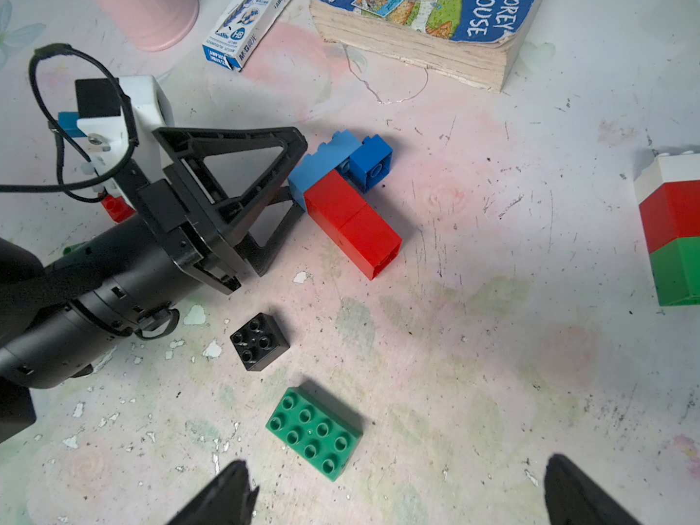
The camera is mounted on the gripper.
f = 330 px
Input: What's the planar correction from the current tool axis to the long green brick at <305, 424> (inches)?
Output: Move 2.5 inches left and 4.2 inches down.
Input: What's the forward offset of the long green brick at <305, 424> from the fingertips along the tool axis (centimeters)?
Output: Still 11.0 centimeters.
